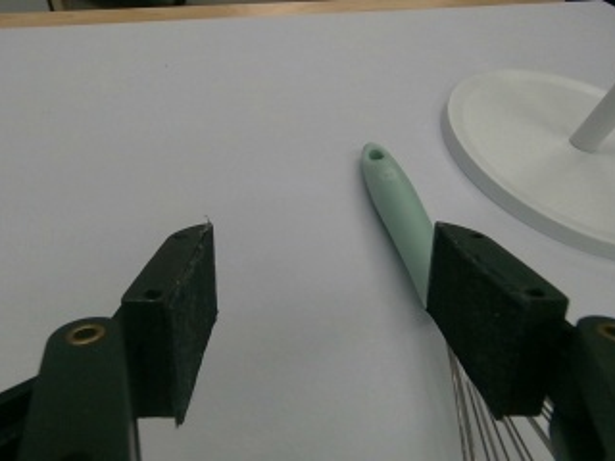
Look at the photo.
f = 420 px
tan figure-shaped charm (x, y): Not in this picture
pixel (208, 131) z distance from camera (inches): 11.3
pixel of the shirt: Can't see any shirt
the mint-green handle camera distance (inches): 9.3
